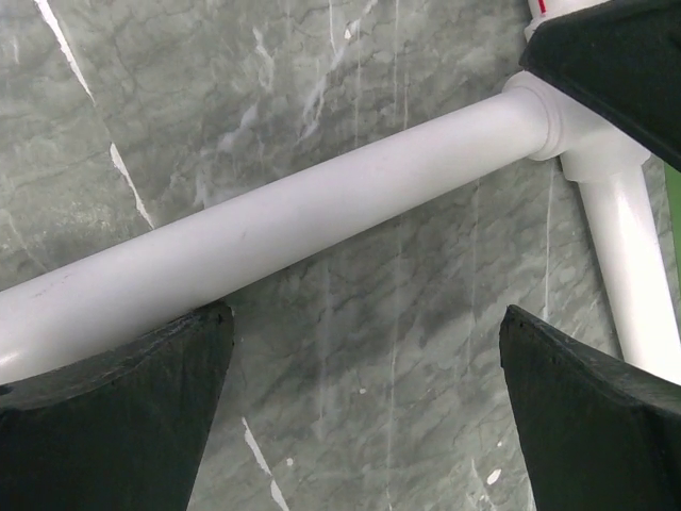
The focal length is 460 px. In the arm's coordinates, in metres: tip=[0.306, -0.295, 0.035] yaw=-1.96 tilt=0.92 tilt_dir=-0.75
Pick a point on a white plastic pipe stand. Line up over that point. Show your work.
White plastic pipe stand: at (305, 224)
Spot straight below the gripper: (341, 303)
Offset right in the image ≈ -0.021 m
Offset up in the image ≈ 0.028 m
Image right, in the arm's axes = (cos(yaw), sin(yaw)) = (cos(-1.96), sin(-1.96)) = (-0.379, -0.925)
Image up, in the arm's axes = (-sin(yaw), cos(yaw)) = (0.925, -0.379)
Move = offset right · image right + offset up · image up = -0.021 · (-0.379, -0.925) + 0.028 · (0.925, -0.379) = (0.034, 0.009) m
New position = tip + move = (0.306, -0.295) + (0.034, 0.009) = (0.340, -0.286) m
Distance to move = √(0.034² + 0.009²) = 0.035 m
Lined up to begin with (within 0.02 m)? 0.035 ≥ 0.02, so no
